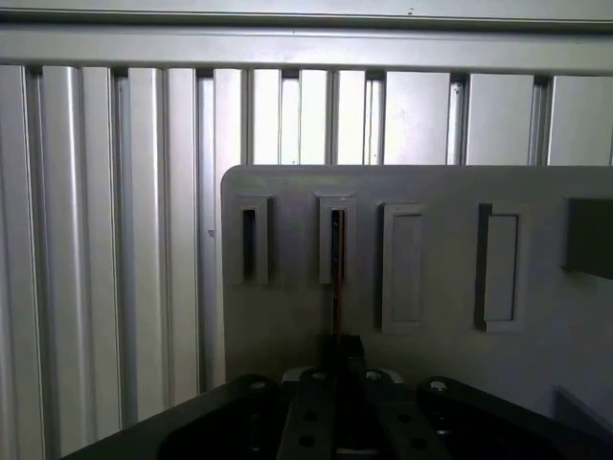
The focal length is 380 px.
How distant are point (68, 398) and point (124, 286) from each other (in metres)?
0.065

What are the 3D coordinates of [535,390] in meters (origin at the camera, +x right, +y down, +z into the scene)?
(0.112, 0.077, 0.183)

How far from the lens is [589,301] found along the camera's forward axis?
17.9 centimetres

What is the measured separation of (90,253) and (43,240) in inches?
0.95

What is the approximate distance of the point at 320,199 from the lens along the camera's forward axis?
0.165m

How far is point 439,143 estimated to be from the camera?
0.177 m

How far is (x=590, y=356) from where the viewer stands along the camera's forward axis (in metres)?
0.182

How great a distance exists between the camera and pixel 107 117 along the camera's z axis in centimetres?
17.6

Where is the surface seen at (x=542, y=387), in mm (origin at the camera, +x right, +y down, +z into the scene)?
(115, 75, 183)

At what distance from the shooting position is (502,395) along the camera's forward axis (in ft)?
0.600

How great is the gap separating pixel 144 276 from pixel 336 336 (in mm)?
97

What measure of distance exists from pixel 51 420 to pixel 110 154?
0.453 ft

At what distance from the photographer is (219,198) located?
181mm

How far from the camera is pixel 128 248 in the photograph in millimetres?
184

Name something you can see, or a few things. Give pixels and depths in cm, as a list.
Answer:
- thin memory stick (335, 292): 17.2 cm
- grey tray (441, 187): 17.2 cm
